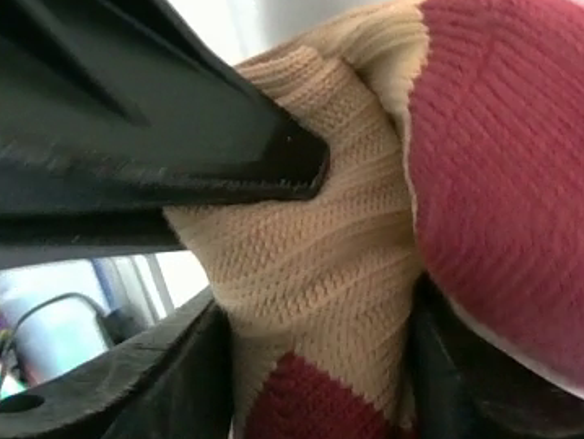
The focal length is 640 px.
> Now determine: point (581, 179) or point (235, 275), which is farther from the camera?
point (235, 275)
> What distance is there between point (100, 184) and point (581, 179), in cm? A rough figure will do.
7 centimeters
> Okay, point (311, 2) versus point (474, 150): which one's closer to the camera?
point (474, 150)
